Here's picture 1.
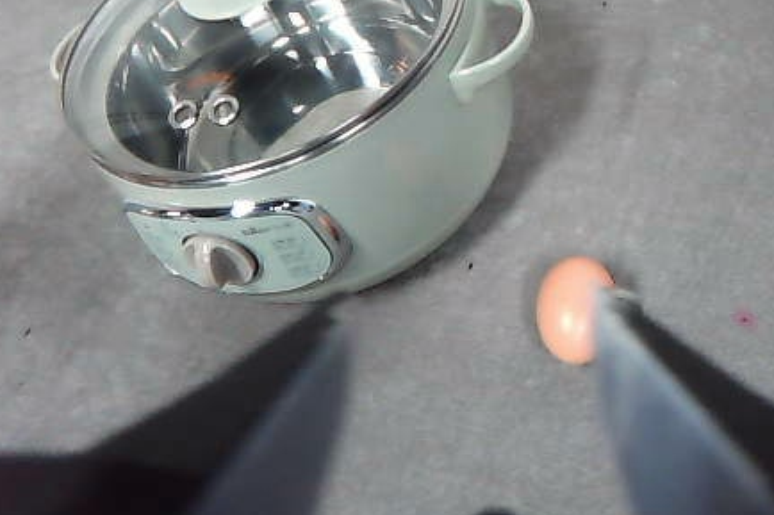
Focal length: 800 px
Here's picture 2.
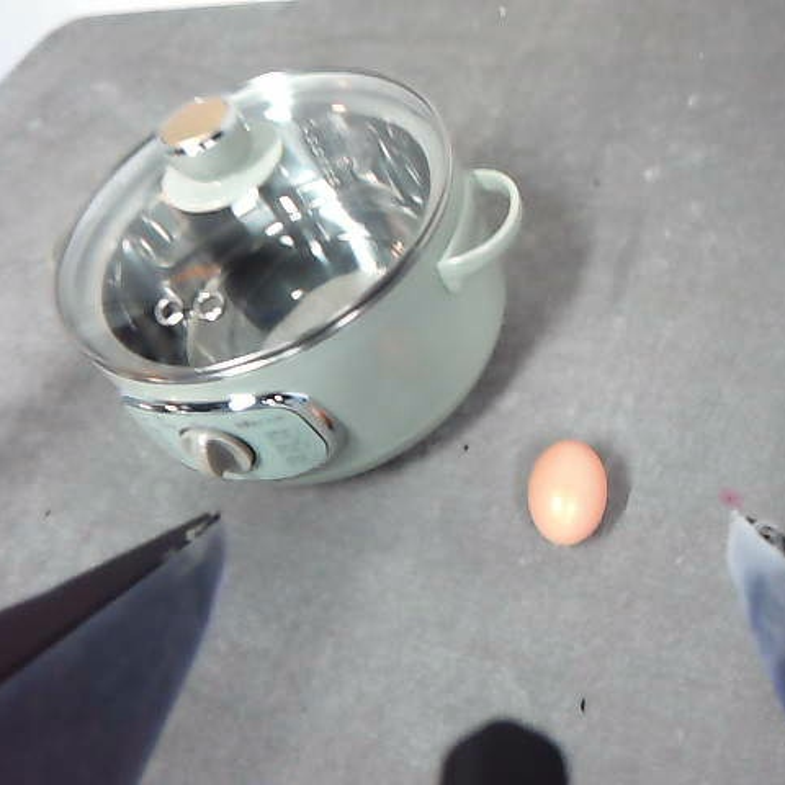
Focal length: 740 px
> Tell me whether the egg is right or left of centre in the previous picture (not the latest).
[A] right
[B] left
A
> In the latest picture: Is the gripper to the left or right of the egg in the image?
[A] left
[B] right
A
